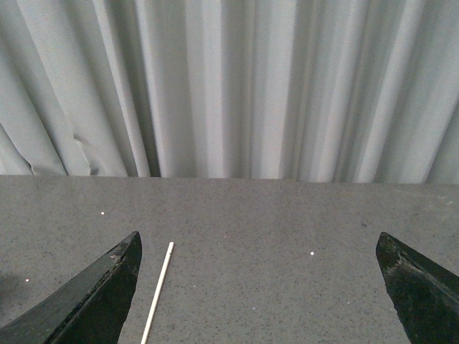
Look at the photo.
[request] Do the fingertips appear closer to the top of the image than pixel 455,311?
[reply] yes
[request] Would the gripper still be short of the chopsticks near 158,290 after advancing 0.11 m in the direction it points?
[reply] yes
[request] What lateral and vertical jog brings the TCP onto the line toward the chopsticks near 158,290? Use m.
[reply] 0.112 m to the left; 0.282 m down
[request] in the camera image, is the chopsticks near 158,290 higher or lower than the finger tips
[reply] lower
